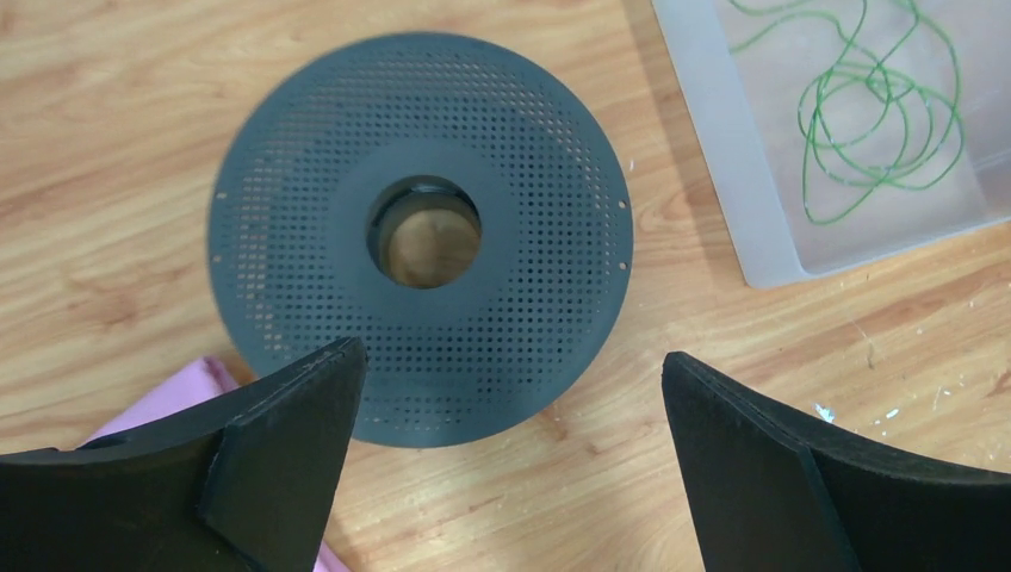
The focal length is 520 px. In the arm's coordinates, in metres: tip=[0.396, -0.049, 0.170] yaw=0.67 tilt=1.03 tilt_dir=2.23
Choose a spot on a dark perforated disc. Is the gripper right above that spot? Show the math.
Dark perforated disc: pixel (422, 106)
Going straight down, the gripper lands at: (508, 362)
Offset right in the image ≈ -0.045 m
Offset up in the image ≈ 0.121 m
Image right, in the arm's axes = (cos(yaw), sin(yaw)) = (cos(0.67), sin(0.67)) = (0.784, 0.621)
Image up, in the arm's axes = (-sin(yaw), cos(yaw)) = (-0.621, 0.784)
Move = offset right × image right + offset up × image up = -0.045 × (0.784, 0.621) + 0.121 × (-0.621, 0.784) = (-0.110, 0.067) m
New position = tip + move = (0.396, -0.049) + (-0.110, 0.067) = (0.286, 0.018) m
Length of the move = √((-0.110)² + 0.067²) = 0.129 m
Lined up (within 0.02 m)? 0.129 ≥ 0.02, so no
